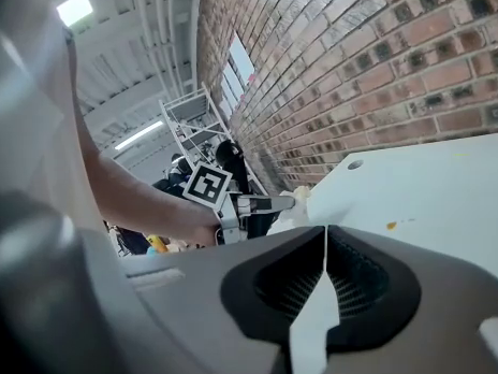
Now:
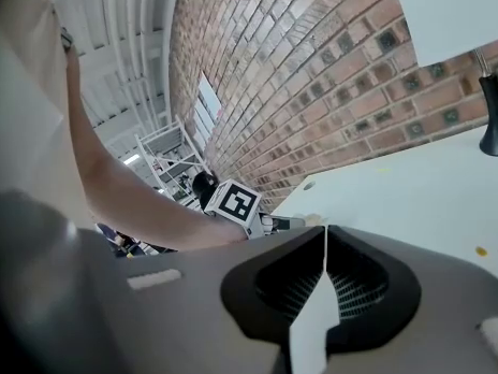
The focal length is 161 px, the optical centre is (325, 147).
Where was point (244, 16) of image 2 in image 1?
out of view
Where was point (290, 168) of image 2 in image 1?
[328, 143]
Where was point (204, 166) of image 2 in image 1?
[228, 135]
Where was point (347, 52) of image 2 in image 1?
[429, 10]
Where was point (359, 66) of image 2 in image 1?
[442, 28]
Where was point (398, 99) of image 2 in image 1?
[483, 74]
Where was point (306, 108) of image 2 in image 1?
[364, 72]
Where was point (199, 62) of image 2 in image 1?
[232, 22]
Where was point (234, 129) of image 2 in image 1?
[266, 96]
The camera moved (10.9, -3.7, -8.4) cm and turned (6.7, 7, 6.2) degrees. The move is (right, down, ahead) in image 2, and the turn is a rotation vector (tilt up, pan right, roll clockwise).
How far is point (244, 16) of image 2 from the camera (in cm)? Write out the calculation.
In image 1: out of view, so can't triangulate
Depth ≈ 51.5 cm
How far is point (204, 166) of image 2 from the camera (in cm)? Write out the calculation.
In image 1: (228, 135)
Lens distortion: too large to triangulate
Depth ≈ 186.6 cm
